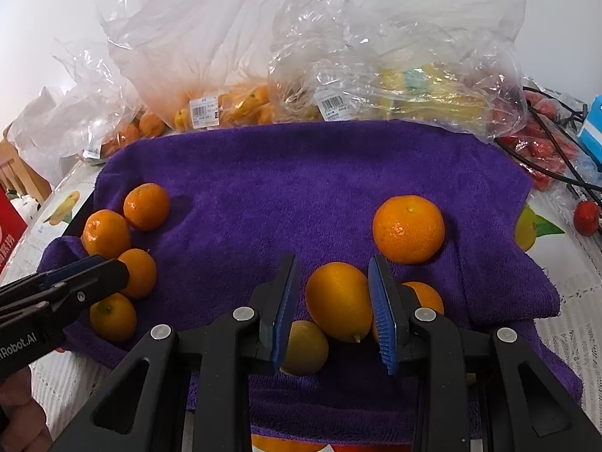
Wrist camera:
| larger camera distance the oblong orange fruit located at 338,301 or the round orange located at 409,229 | The round orange. |
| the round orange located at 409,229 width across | 4.1 centimeters. |
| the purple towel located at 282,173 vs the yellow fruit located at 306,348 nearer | The yellow fruit. |
